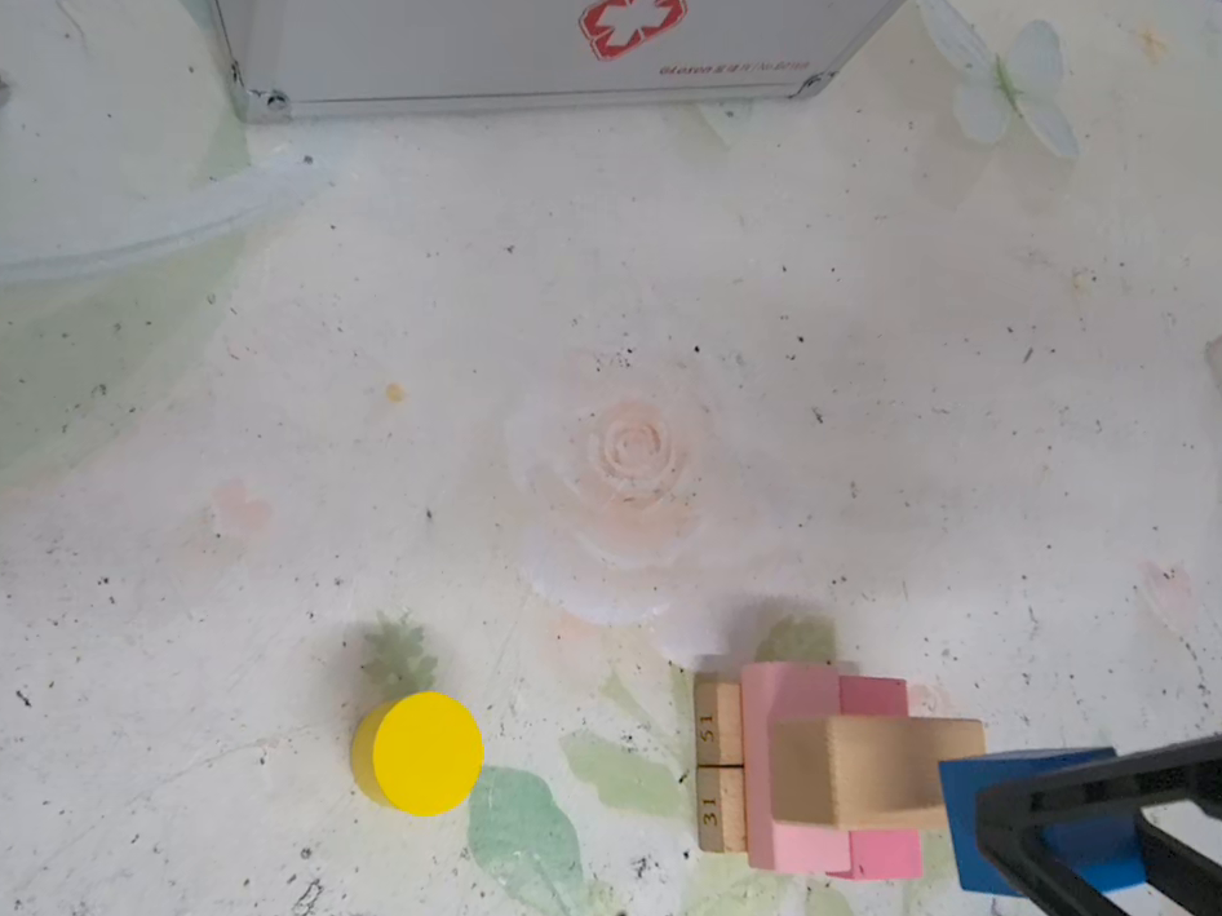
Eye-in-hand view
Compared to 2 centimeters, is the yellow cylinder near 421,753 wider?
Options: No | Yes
Yes
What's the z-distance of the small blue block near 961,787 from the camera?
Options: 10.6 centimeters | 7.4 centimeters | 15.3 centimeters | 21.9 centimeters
21.9 centimeters
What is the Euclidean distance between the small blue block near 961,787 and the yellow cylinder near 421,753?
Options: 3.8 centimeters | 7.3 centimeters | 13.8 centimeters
13.8 centimeters
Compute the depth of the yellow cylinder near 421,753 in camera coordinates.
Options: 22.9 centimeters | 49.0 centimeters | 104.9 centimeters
22.9 centimeters
